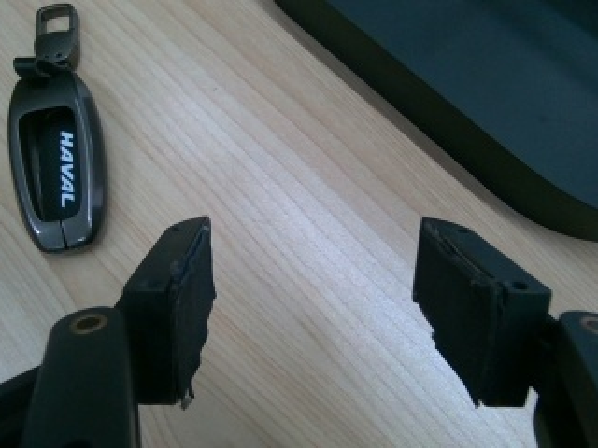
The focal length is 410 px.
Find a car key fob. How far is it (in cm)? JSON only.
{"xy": [56, 144], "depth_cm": 18.8}
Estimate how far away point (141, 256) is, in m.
0.18
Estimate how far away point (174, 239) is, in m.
0.09
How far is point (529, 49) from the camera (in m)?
0.22
